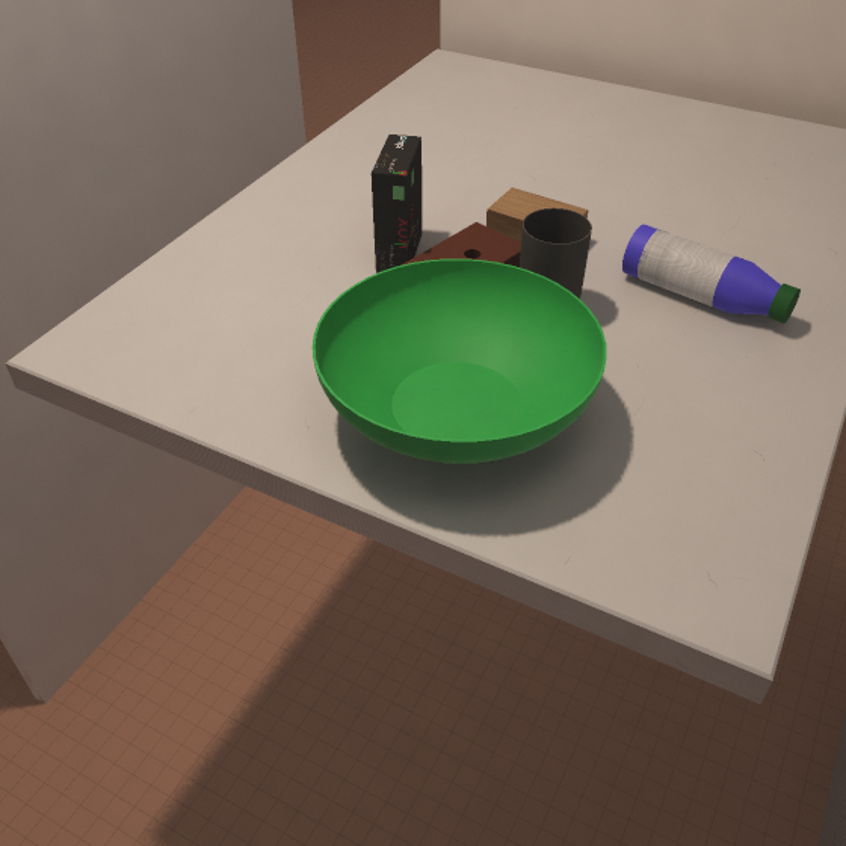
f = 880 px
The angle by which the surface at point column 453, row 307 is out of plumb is 43°.
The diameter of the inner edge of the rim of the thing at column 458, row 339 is 0.20m.
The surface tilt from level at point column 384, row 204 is 90°.
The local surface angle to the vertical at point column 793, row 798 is 90°.
